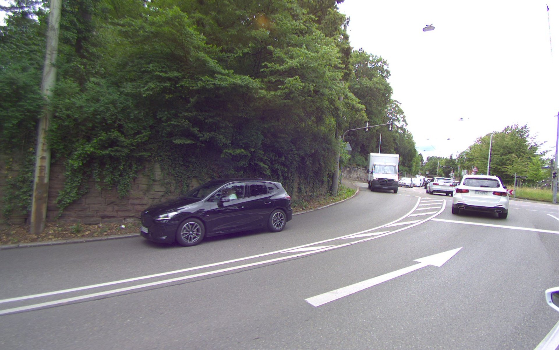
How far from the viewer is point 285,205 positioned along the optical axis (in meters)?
8.82

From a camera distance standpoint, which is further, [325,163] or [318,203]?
[325,163]

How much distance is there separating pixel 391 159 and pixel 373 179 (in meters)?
3.23

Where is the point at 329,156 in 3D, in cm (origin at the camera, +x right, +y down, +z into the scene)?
(260, -107, 1552)

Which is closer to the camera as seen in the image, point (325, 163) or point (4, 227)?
point (4, 227)

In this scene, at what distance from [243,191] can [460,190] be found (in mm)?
8487

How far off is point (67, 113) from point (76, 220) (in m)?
2.91

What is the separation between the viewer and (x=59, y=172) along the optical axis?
26.0ft

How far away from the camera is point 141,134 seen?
868 cm

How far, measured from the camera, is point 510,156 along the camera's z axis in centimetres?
4433

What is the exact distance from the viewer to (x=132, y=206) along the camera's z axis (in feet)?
29.2

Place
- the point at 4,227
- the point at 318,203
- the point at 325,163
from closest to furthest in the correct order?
1. the point at 4,227
2. the point at 318,203
3. the point at 325,163

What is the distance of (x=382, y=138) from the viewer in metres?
55.5

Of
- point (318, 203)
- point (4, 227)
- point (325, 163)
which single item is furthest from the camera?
point (325, 163)

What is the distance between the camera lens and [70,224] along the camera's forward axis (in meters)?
7.61

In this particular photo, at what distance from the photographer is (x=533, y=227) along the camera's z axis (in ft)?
29.4

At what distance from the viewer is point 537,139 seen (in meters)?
45.7

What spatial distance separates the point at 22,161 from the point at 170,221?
424 centimetres

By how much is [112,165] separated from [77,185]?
101cm

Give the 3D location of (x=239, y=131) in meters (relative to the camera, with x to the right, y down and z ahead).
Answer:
(-1.59, -1.65, 10.75)

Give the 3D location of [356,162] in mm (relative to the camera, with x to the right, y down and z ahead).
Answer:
(12252, -2282, 46720)

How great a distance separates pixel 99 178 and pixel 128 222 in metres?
1.47

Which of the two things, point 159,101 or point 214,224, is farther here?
point 159,101
